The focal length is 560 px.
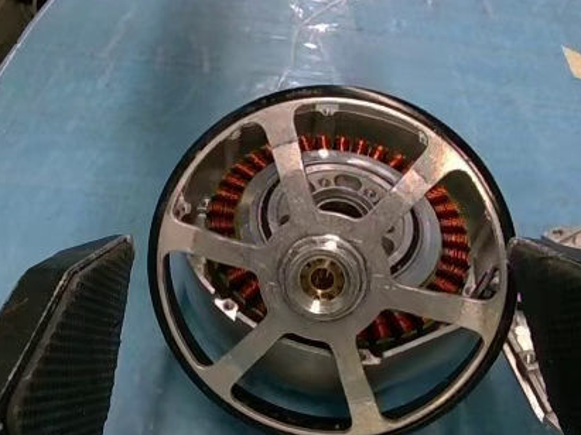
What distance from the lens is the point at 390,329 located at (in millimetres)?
130

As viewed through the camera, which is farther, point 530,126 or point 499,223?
point 530,126

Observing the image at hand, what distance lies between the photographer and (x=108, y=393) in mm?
88

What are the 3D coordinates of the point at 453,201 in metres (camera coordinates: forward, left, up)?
(0.137, -0.039, 0.004)

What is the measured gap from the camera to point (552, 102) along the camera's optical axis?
0.27 meters

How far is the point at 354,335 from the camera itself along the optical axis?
0.12m

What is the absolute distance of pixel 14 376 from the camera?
6.1cm

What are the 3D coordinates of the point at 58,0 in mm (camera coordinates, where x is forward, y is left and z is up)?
(285, 122, 115)

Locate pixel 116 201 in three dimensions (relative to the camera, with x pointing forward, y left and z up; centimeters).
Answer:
(20.0, 6.3, 0.6)

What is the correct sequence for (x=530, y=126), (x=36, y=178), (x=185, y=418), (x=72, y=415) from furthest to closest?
1. (x=530, y=126)
2. (x=36, y=178)
3. (x=185, y=418)
4. (x=72, y=415)

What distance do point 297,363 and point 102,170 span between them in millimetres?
119

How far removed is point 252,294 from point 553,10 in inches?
11.27

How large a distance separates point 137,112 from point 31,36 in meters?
0.08

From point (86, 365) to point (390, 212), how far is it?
0.233 feet

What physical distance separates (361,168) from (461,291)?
37 millimetres

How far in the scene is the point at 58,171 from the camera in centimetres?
20.7

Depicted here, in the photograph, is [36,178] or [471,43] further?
[471,43]

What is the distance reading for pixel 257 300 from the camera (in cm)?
13.4

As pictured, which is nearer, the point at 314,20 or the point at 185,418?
the point at 185,418

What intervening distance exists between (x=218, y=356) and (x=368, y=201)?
56 mm

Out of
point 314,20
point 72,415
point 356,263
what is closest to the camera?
point 72,415

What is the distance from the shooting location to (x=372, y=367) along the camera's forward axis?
0.13m

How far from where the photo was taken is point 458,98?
262 millimetres
